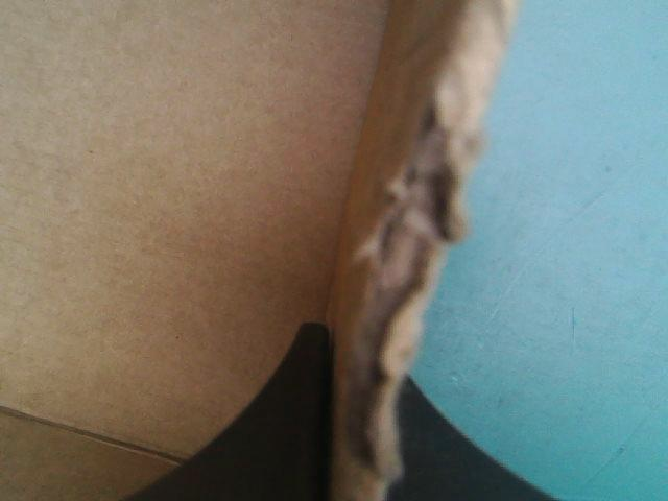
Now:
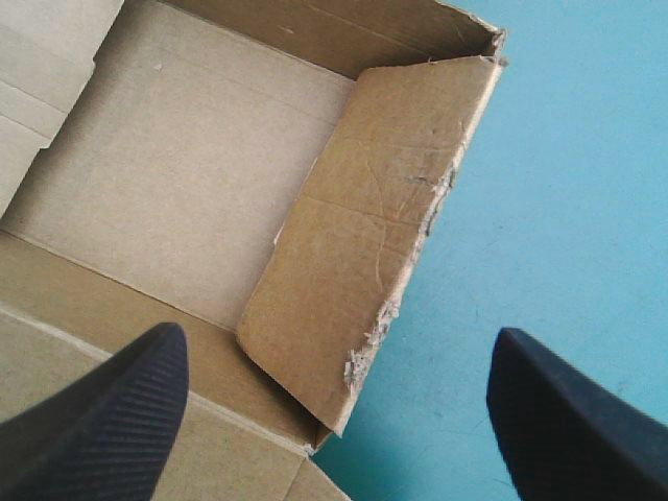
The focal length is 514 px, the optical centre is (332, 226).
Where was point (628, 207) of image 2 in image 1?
out of view
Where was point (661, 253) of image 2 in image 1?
out of view
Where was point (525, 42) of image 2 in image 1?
out of view
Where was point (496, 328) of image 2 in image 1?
[625, 346]
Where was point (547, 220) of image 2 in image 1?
out of view
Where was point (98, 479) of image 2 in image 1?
on the gripper
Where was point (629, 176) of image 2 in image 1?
out of view
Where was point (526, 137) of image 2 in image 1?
out of view
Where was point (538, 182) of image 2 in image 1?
out of view
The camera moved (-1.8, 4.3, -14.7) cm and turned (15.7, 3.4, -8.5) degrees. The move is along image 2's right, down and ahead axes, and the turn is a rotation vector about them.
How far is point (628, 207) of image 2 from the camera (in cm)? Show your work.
Match in image 1: out of view, so can't triangulate
Estimated depth ≈ 32.2 cm
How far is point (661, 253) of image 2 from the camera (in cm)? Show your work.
Match in image 1: out of view, so can't triangulate
Estimated depth ≈ 31.9 cm
